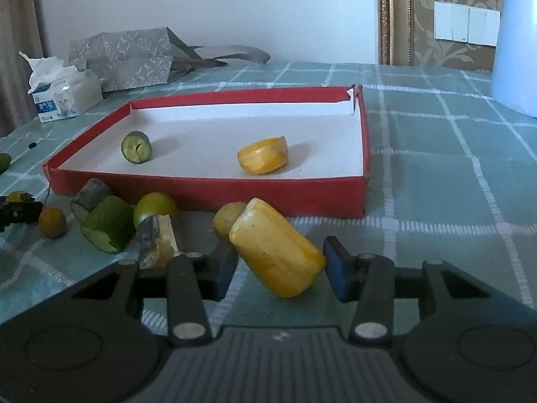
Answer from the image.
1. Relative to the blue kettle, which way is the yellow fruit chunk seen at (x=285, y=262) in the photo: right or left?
left
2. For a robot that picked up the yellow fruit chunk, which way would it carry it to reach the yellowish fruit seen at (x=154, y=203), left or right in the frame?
left
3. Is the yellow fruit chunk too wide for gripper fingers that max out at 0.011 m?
yes
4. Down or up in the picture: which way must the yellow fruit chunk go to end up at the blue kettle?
up
